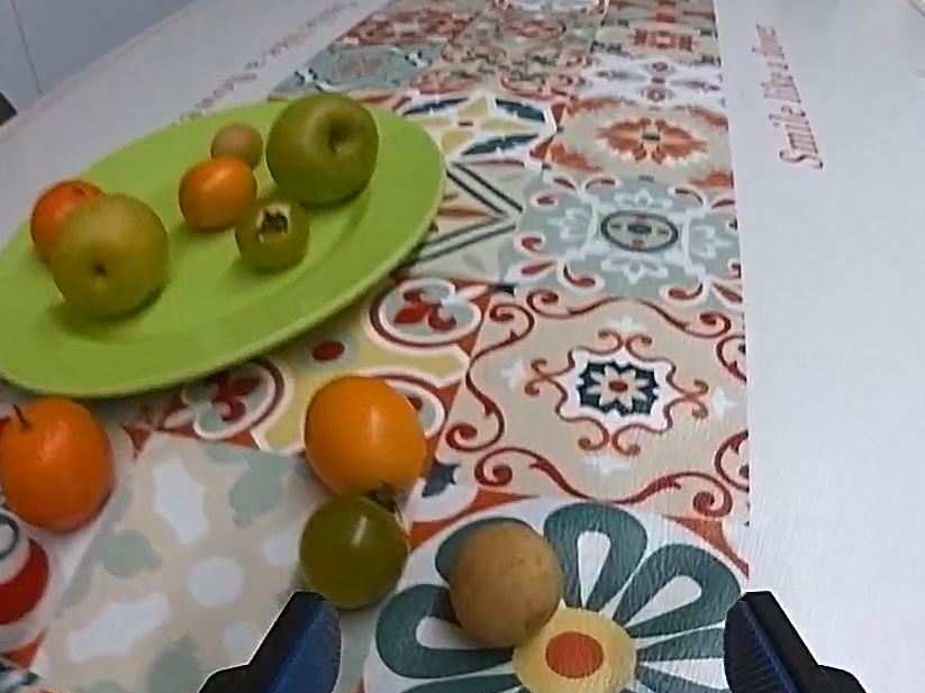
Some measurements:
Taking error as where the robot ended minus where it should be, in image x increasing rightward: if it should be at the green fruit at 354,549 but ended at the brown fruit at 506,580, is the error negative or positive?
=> positive
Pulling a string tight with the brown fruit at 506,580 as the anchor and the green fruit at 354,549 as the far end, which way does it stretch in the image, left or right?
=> left
